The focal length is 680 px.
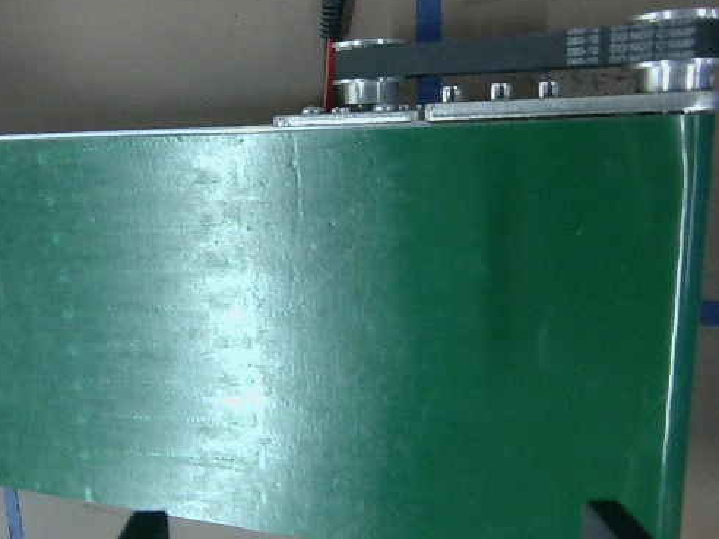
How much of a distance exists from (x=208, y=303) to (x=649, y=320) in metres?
0.15

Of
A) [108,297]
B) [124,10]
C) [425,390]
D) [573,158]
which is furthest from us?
[124,10]

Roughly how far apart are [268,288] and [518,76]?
11.1 centimetres

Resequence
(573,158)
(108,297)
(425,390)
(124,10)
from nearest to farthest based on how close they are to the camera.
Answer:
(573,158) → (425,390) → (108,297) → (124,10)

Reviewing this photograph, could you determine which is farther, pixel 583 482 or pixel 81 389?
pixel 81 389

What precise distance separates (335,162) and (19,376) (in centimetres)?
16.6

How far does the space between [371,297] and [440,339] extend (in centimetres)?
2.6

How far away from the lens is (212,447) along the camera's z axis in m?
0.26

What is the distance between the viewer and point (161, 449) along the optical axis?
0.26m

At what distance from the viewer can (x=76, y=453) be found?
0.902ft

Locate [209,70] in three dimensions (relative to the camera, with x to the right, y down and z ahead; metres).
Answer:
(-0.066, -0.088, 0.295)

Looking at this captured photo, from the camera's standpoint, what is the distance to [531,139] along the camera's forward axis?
20.2 cm

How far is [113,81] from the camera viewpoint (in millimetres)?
309

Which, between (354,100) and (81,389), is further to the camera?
(81,389)

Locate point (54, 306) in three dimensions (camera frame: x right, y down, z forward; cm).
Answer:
(-12.2, 1.5, 26.5)

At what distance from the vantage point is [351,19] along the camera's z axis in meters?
0.27

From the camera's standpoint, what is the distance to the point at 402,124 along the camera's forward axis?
0.21 meters

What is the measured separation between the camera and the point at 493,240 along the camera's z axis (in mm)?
212

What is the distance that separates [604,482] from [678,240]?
8.0 cm

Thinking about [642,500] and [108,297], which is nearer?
[642,500]

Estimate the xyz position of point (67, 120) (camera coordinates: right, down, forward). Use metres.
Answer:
(-0.141, -0.072, 0.320)

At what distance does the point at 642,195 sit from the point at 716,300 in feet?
0.30

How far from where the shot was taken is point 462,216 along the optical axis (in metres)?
0.21
